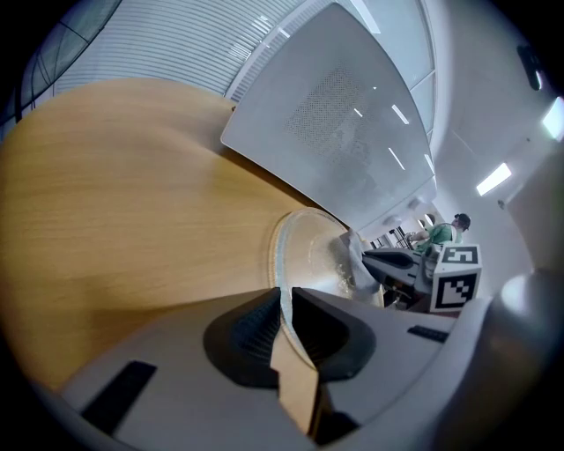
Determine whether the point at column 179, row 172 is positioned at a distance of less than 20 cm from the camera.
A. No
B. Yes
B. Yes
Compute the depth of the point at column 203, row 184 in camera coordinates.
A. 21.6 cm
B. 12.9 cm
B. 12.9 cm
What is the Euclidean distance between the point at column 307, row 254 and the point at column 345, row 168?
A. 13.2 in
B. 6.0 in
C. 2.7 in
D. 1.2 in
B. 6.0 in
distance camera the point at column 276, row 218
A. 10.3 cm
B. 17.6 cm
B. 17.6 cm
